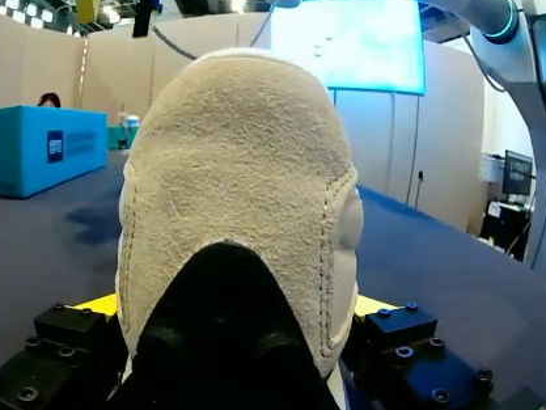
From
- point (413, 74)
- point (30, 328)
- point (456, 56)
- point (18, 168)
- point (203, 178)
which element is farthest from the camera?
point (456, 56)

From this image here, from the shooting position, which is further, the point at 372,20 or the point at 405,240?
the point at 372,20

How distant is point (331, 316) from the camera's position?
59 mm

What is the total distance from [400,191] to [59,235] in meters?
2.49

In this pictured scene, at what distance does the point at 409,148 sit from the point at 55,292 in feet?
8.28

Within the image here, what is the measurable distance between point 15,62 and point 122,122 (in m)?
1.28

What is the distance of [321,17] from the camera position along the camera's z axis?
4.937 ft

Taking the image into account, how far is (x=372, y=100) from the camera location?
2041 mm

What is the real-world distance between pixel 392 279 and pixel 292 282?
0.616ft

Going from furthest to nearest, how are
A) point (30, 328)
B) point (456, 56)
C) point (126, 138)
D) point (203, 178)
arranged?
point (456, 56)
point (126, 138)
point (30, 328)
point (203, 178)

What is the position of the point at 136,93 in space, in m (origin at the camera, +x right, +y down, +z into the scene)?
(-1.193, -0.989, 2.103)

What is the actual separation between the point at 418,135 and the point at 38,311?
259.4 centimetres

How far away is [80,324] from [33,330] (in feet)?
0.28

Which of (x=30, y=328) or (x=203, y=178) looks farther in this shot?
(x=30, y=328)

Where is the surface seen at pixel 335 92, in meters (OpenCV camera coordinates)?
(0.524, -0.887, 2.054)

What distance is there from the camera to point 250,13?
183.9cm

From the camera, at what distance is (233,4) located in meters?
4.37

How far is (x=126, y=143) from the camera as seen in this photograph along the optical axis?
5.317 ft

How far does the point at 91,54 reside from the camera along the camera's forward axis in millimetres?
2006

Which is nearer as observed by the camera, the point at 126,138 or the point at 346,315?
the point at 346,315

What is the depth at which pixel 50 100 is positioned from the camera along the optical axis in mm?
1396

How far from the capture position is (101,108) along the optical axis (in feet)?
7.03

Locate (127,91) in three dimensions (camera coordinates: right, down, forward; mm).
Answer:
(-1294, -1028, 2098)
